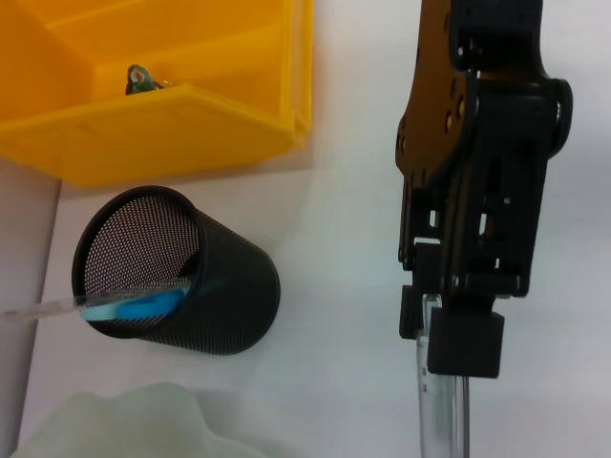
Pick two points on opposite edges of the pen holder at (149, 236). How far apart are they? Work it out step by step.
True size ≈ 12.7 cm
Opposite edges: (76, 252), (279, 285)
Size in pixels = √((279 − 76)² + (285 − 252)²) = 206 px
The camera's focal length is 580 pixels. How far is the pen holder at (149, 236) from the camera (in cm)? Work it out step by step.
Distance = focal length × true size ÷ size in pixels = 580 × 12.7 ÷ 206 = 35.8 cm
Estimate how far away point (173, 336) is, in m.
0.307
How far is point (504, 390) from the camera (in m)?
0.322
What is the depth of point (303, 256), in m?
0.390
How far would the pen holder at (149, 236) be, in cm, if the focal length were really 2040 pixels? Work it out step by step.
Distance = focal length × true size ÷ size in pixels = 2040 × 12.7 ÷ 206 = 125.8 cm
